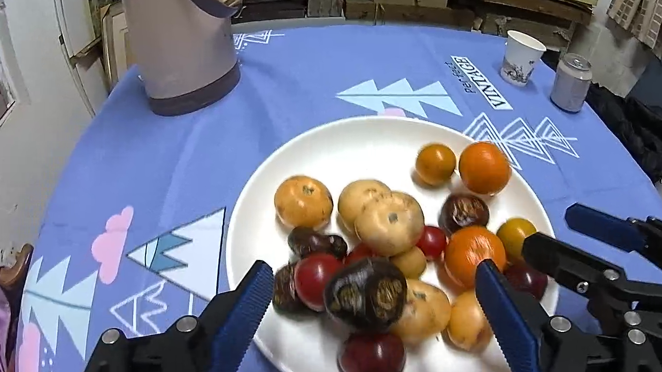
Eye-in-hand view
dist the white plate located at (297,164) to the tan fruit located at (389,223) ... 116 millimetres
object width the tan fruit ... 41 millimetres
